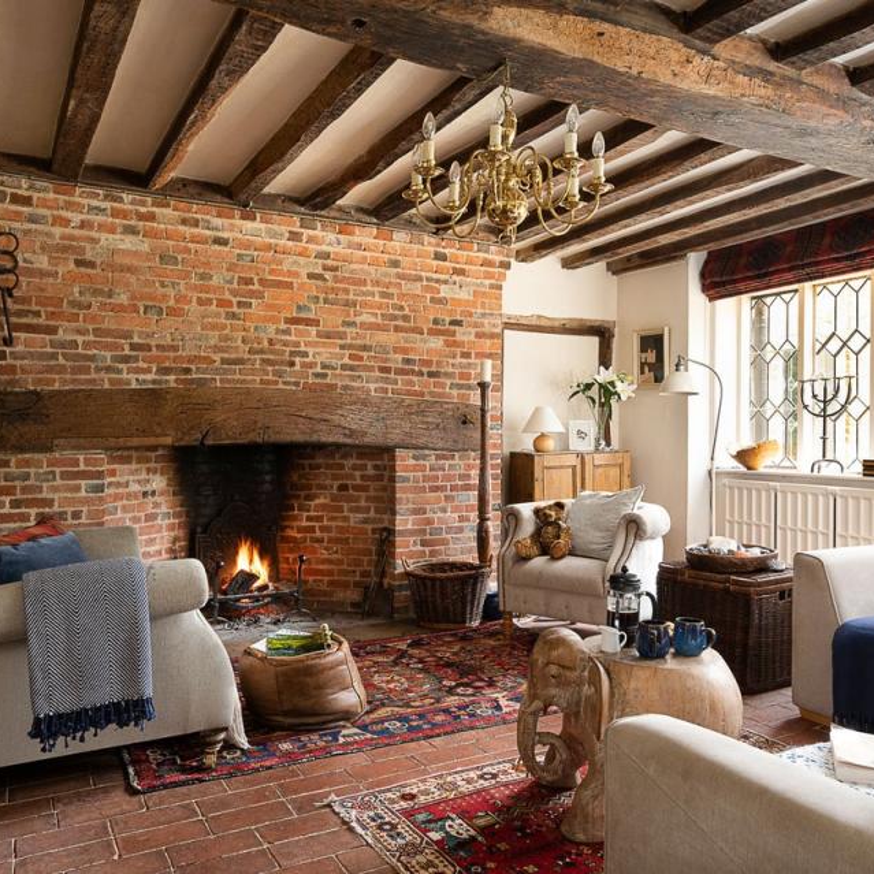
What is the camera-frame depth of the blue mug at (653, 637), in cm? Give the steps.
Edge pixels: (653, 620), (653, 659)
Real span across the line of sight: about 11.7 cm
Span in pixels = 659 - 620 = 39 px
Focal length: about 830 px
Distance = focal length * real span / span in pixels = 830 * 11.7 / 39 = 249.0 cm
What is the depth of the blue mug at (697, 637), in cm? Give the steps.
Edge pixels: (672, 637), (716, 637)
Real span across the line of sight: about 12.7 cm
Span in pixels = 716 - 672 = 44 px
Distance = focal length * real span / span in pixels = 830 * 12.7 / 44 = 239.6 cm
